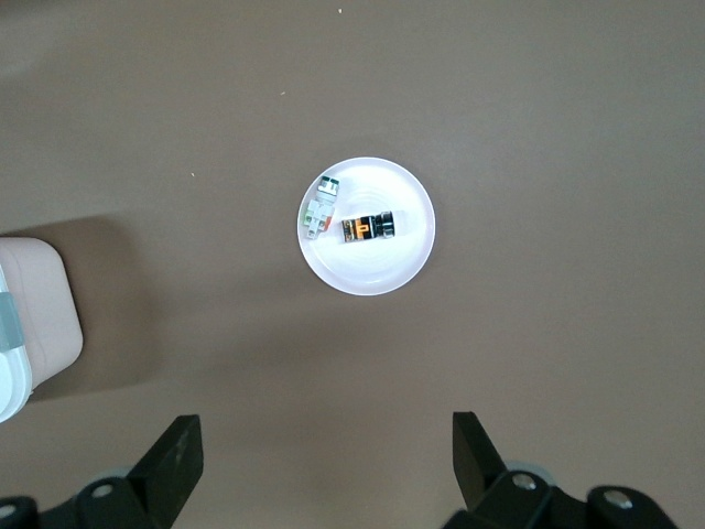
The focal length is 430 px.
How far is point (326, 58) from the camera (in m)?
0.563
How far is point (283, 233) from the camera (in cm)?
59.7
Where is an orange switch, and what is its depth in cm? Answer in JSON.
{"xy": [369, 227], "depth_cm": 55.4}
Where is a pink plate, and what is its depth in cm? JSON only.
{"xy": [369, 276], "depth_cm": 59.5}
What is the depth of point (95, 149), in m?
0.598
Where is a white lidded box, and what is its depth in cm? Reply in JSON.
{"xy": [34, 320], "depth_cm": 52.5}
